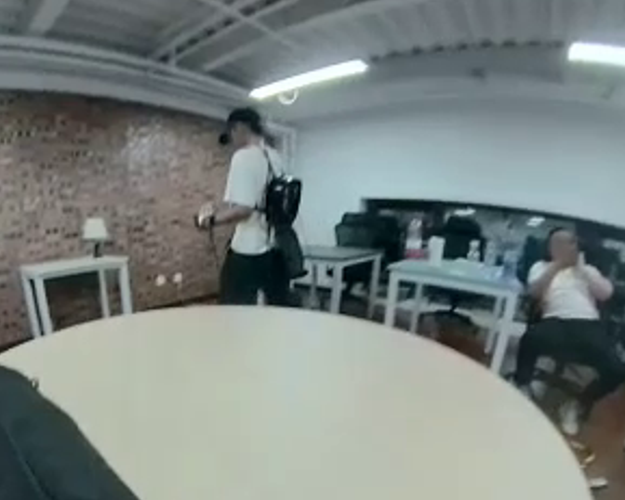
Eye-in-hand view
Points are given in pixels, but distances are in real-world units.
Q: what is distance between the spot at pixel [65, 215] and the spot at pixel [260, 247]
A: Approximately 6.8 feet.
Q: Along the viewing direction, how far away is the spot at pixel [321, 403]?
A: Roughly 1.5 feet from the viewpoint.
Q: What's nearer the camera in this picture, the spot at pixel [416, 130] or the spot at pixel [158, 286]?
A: The spot at pixel [158, 286] is the nearer one.
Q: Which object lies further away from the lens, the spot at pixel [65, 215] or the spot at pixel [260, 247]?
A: The spot at pixel [65, 215] is further away.
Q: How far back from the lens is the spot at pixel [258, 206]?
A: The camera is 5.7 feet from the spot at pixel [258, 206].
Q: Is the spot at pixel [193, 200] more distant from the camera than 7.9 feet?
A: yes
